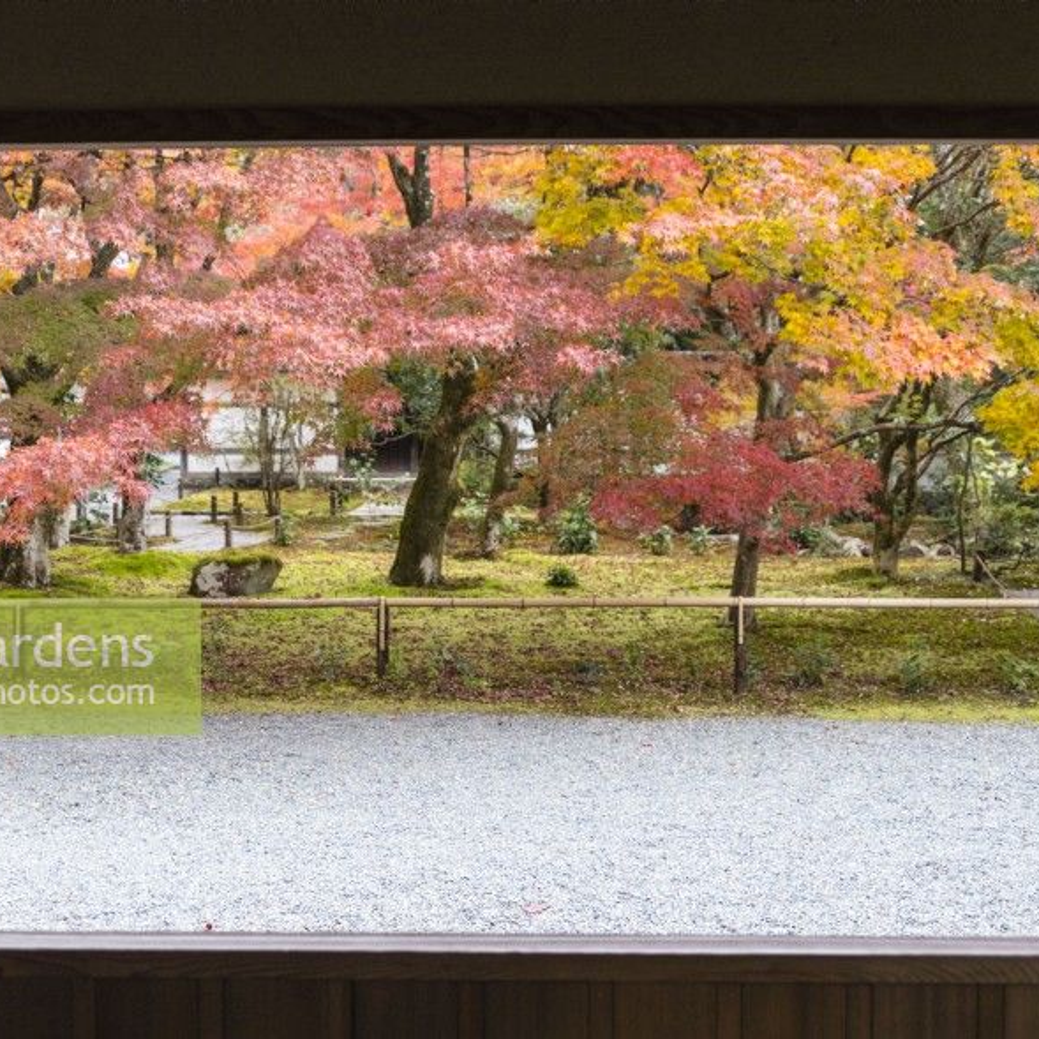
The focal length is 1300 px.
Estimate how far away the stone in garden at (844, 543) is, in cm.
827.3
